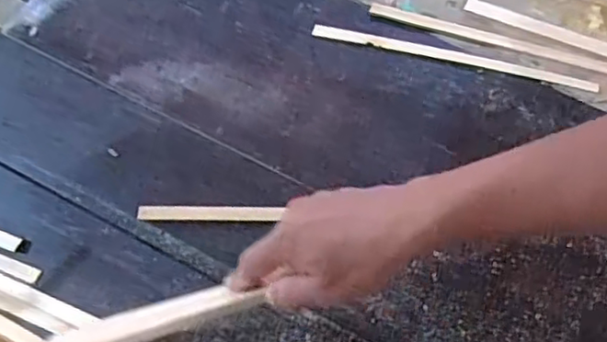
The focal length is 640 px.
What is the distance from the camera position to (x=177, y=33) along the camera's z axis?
0.741m

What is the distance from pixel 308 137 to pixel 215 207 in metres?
0.113

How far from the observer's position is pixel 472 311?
55.3 cm

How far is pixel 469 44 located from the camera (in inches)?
26.65

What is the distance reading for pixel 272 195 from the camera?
0.637m

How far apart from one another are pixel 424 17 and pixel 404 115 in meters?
0.129

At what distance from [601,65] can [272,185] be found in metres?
0.366

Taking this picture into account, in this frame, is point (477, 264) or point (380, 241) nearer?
point (380, 241)

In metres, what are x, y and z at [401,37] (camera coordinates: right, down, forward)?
(0.109, -0.145, 0.691)

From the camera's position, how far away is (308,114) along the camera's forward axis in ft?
2.186

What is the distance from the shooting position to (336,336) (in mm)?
570

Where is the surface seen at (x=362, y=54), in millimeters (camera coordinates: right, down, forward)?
(67, -125, 691)

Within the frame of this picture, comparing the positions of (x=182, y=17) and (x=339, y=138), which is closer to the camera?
(x=339, y=138)

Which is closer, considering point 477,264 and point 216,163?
point 477,264

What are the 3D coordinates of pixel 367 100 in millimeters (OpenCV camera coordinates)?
(68, -72, 656)

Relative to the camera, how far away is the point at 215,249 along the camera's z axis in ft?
2.071

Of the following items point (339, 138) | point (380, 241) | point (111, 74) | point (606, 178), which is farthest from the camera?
point (111, 74)

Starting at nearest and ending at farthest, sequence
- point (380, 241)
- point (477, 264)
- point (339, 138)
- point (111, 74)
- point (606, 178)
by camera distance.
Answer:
point (606, 178)
point (380, 241)
point (477, 264)
point (339, 138)
point (111, 74)

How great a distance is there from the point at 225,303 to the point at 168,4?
38.7cm

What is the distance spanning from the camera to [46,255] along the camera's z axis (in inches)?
25.79

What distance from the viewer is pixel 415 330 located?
21.92 inches

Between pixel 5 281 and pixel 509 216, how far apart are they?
1.552 ft

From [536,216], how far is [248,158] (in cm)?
33.5
